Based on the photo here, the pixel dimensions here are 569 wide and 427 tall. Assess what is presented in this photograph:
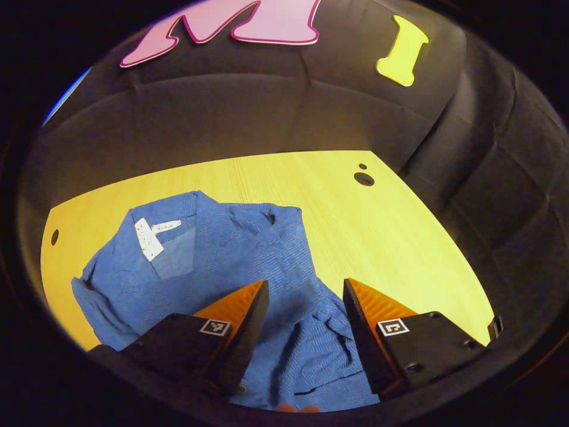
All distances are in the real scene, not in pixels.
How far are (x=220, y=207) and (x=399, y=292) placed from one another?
32.6cm

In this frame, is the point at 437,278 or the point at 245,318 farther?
the point at 437,278

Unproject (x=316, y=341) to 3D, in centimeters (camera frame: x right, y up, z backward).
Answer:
(3.3, -17.0, -17.3)

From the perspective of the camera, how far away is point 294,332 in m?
0.182

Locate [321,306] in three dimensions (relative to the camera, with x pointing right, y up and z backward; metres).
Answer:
(0.042, -0.125, -0.198)

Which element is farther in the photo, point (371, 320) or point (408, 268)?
point (408, 268)

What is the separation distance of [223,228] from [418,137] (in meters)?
0.701

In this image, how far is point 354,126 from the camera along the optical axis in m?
0.411

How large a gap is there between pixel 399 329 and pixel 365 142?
540 mm

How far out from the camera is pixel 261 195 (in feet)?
1.139

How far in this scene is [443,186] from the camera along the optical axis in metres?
0.554

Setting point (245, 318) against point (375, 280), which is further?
point (375, 280)

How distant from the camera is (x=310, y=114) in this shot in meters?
0.355

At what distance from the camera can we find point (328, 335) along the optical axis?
0.179 meters

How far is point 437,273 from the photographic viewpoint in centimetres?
25.0

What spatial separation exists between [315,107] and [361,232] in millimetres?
305

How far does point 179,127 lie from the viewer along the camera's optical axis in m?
0.285

